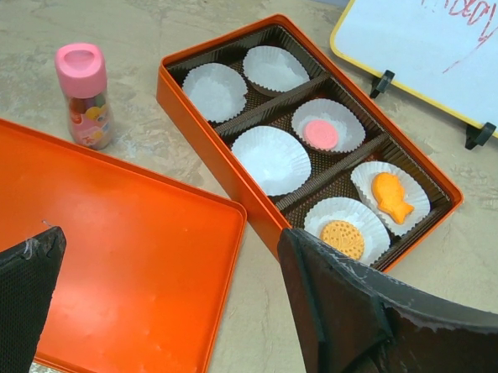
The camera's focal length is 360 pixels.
> If the image were spun a whole turn in its own plane, would the orange lid lie to the left or right of the pink cookie located at (320, 133)?
Left.
> If x increases rightward in the image, is the image x of the round biscuit minus the image x of the orange lid positive or negative?
Positive.
> Mirror the photo across its vertical centre line. From the pink-capped bottle located at (83, 96), which way is the fish cookie located at (393, 197) now, right or left?
Left.
> After mirroring the image top-to-bottom, on which side of the gripper, left or right, would the round biscuit sit?
Right.
> Panning which way, right or left, would be sensible if you want the pink-capped bottle located at (83, 96) centred in the shot?
Left.
